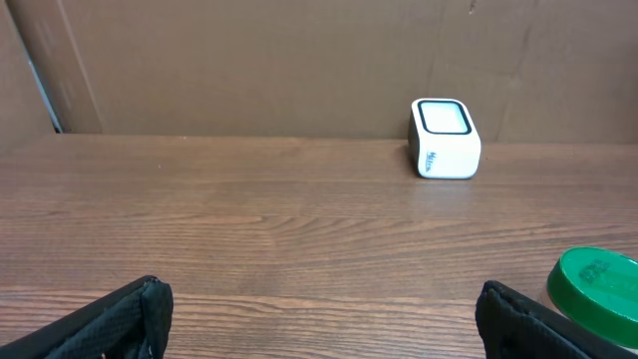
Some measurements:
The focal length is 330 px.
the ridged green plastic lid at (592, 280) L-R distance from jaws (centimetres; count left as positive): -18
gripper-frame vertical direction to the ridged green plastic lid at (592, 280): down
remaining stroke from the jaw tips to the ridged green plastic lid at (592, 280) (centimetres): 9
